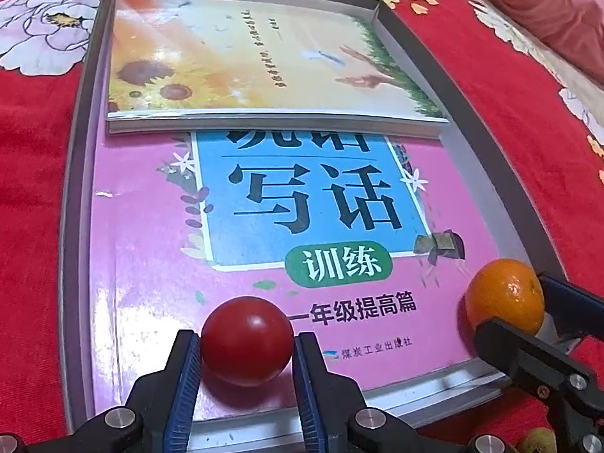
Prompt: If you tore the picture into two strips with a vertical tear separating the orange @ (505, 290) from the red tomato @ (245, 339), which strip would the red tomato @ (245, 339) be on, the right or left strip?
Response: Left

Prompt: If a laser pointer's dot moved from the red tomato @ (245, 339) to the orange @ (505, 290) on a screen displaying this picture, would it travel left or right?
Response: Right

